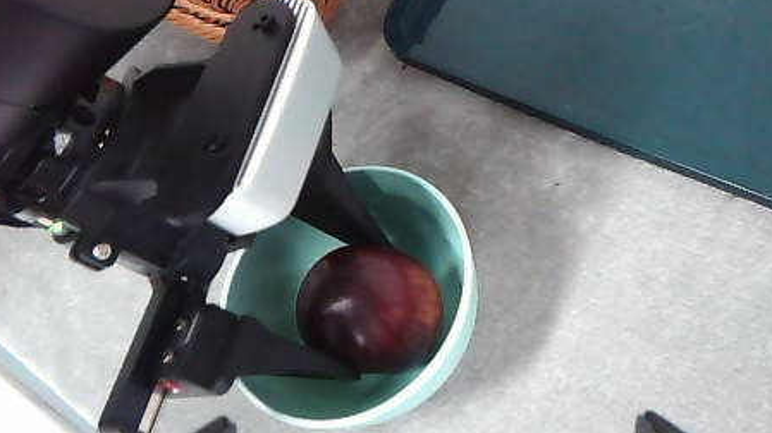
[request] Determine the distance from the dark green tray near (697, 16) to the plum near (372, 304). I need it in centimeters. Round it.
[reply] Around 22 centimeters, point to point.
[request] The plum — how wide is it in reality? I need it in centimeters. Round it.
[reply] Probably around 6 centimeters.
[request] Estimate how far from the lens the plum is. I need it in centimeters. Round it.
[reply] Roughly 31 centimeters from the viewpoint.
